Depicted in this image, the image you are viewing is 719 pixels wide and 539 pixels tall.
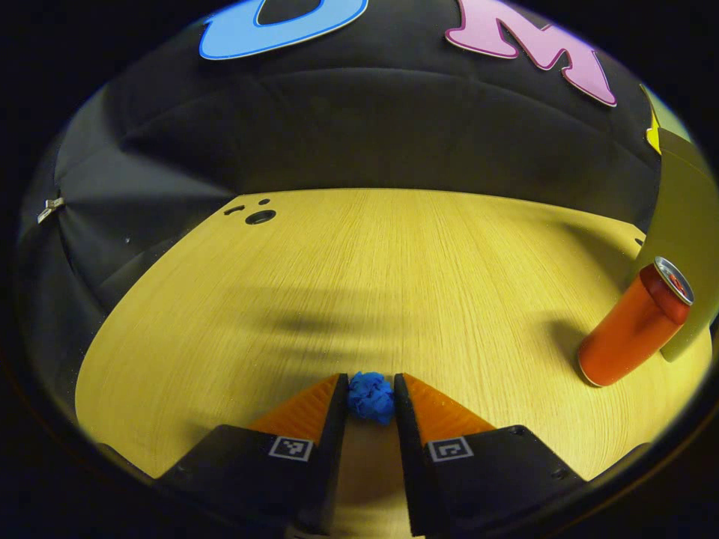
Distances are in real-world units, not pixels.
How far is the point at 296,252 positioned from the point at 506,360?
0.242m

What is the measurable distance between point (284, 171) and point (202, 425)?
436 mm

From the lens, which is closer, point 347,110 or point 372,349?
point 372,349

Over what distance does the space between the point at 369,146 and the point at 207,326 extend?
0.357 m

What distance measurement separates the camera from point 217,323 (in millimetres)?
184

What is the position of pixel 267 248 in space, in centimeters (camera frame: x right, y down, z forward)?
(-11.4, -3.0, 28.0)

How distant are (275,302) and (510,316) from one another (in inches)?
8.23

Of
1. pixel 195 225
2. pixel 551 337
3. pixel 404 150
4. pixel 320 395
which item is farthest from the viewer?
pixel 195 225

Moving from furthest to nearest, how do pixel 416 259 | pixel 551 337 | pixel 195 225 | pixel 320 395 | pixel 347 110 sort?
pixel 195 225 > pixel 347 110 > pixel 416 259 > pixel 551 337 > pixel 320 395

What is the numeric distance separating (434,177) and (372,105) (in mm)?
179

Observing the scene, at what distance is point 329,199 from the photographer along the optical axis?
0.395 meters

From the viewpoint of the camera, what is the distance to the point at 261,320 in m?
0.188

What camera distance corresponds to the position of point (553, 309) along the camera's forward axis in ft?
0.573

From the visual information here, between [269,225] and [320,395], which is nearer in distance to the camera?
[320,395]

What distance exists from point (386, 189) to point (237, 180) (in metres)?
0.295

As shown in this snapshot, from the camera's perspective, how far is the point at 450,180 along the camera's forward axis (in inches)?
14.86

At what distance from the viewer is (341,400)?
0.107 meters

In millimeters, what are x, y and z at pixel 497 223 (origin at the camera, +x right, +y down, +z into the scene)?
(207, -80, 312)

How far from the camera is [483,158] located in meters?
0.321

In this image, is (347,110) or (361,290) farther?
(347,110)

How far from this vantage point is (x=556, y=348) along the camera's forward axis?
0.140m

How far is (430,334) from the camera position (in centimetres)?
17.0

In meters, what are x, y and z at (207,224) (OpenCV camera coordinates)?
(-0.278, -0.094, 0.368)
